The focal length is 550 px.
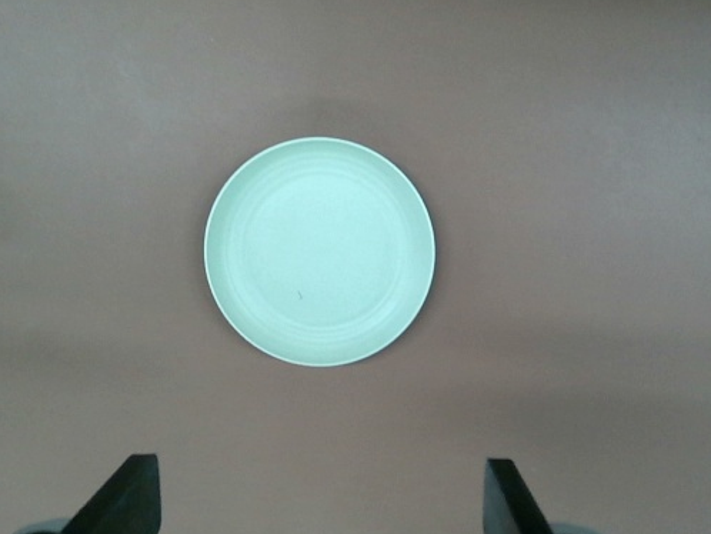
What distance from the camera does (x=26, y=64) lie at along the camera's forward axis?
54.9 centimetres

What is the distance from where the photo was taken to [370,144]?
554mm

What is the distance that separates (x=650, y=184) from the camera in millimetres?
553

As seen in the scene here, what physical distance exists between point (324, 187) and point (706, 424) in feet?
1.562

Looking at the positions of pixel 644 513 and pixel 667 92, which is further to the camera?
pixel 644 513

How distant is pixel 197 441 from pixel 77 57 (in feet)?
1.350

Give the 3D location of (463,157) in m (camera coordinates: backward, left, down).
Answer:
(-0.554, -0.108, -0.110)

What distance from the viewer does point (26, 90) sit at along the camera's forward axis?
1.812 feet

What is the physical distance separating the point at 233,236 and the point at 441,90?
25.3 centimetres

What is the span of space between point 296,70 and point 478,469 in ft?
1.492

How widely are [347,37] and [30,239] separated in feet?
1.256

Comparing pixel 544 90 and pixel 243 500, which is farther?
pixel 243 500

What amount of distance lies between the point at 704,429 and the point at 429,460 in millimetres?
297

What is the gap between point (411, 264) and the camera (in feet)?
1.817

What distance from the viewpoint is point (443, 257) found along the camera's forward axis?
22.28 inches

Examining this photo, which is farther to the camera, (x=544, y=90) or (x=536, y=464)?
(x=536, y=464)

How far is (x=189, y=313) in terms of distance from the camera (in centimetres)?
57.8

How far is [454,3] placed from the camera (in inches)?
21.07

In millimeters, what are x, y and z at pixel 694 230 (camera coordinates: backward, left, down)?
(-558, -348, -37)

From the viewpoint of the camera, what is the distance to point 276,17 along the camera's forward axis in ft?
1.771

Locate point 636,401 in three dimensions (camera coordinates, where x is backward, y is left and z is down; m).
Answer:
(-0.578, -0.298, 0.143)
